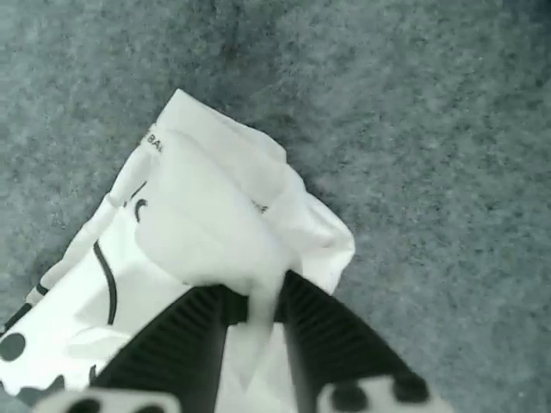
> how far away is the crumpled white shirt at x=215, y=206 from the point at x=488, y=179
Round it.
0.13 m.
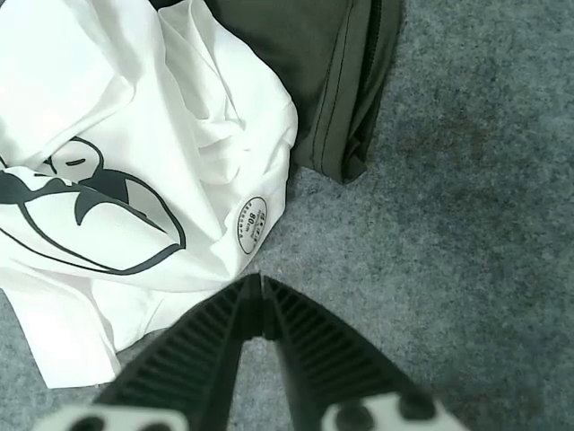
> how far away is the point at x=426, y=65 from the white shirt at x=117, y=162
Round it.
0.20 m.
